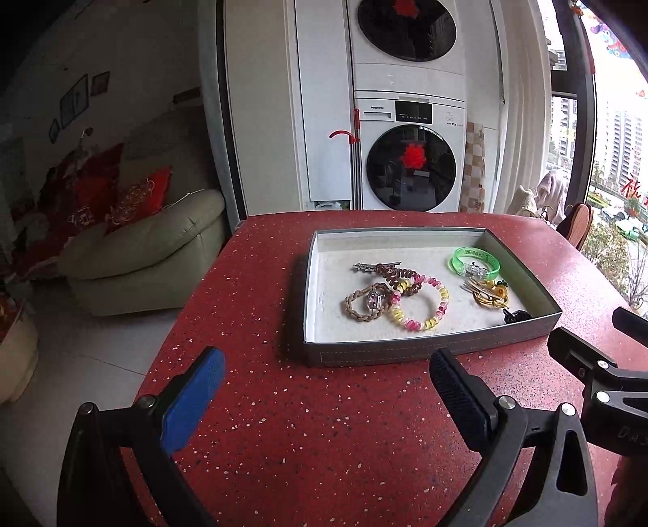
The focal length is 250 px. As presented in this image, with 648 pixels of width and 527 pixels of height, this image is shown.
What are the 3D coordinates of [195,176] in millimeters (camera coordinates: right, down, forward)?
(-709, -543, 1138)

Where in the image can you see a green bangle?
(476, 262)

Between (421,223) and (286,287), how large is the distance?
297mm

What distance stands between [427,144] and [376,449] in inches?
52.07

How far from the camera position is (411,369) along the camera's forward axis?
0.687 ft

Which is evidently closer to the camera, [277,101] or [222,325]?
[222,325]

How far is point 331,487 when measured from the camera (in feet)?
0.428

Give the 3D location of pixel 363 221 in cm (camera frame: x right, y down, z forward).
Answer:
(7.2, -10.8, 47.6)

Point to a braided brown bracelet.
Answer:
(367,307)

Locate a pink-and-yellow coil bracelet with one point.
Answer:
(421, 302)

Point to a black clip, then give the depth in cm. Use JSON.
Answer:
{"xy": [516, 315], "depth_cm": 21.5}

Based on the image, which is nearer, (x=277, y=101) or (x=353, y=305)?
(x=353, y=305)

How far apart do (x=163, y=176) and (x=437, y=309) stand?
4.750 ft

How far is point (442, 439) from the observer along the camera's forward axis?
5.90 inches

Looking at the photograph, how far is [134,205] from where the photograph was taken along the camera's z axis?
0.957 meters

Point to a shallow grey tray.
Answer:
[429, 349]

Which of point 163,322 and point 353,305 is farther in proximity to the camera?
point 163,322

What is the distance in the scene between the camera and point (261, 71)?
2.305ft

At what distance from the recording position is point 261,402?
193mm

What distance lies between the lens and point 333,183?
50.94 inches

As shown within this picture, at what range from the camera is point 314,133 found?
1128mm

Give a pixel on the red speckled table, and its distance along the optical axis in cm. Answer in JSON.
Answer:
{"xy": [324, 426], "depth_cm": 17.3}

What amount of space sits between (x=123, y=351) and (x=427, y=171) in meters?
1.801
